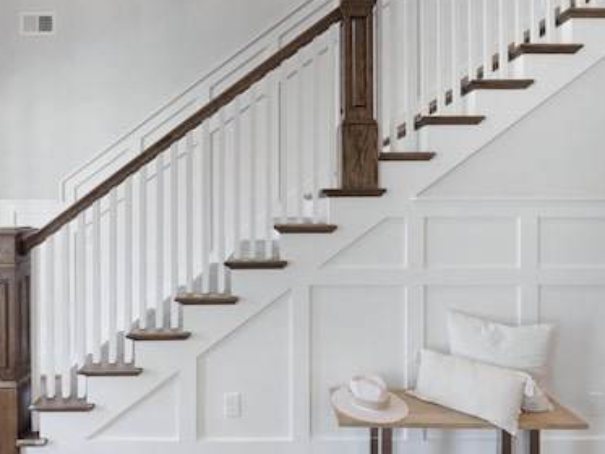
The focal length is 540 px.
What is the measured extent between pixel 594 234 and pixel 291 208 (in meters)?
1.62

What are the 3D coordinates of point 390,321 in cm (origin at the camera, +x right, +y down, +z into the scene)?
(44, 48, 278)

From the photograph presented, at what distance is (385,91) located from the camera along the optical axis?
149 inches

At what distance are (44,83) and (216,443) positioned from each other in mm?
3024

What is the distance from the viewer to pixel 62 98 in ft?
13.4

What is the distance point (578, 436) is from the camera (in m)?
2.87

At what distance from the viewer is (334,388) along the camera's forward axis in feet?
9.02

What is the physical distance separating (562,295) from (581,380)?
0.44 metres

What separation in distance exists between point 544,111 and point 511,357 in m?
1.23

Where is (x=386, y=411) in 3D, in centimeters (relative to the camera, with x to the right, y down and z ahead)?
(37, 81, 243)

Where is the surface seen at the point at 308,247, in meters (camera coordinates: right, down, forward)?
(0.03, 0.10, 2.71)

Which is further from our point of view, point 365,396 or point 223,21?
point 223,21

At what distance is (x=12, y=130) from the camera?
13.4ft

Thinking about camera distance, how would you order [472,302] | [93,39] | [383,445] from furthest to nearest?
[93,39] > [472,302] > [383,445]

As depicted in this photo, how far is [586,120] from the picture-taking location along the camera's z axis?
2791 millimetres

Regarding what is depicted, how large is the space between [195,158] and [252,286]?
4.94 ft

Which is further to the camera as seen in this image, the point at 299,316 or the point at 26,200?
the point at 26,200

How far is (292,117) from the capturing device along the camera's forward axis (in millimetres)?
3962

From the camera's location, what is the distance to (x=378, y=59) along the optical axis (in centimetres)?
271

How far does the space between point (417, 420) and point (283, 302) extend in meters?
0.82

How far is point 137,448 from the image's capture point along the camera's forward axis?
8.93ft

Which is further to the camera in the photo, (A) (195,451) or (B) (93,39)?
(B) (93,39)

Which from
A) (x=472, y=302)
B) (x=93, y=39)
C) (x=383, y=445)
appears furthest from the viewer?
(x=93, y=39)
